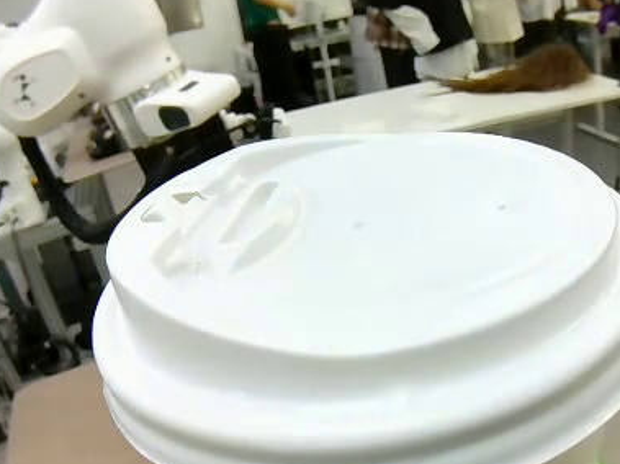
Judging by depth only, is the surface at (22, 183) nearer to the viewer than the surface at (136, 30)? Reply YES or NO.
NO.
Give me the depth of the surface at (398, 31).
Roughly 3.17m from the viewpoint.
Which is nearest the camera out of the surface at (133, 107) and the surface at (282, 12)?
It's the surface at (133, 107).
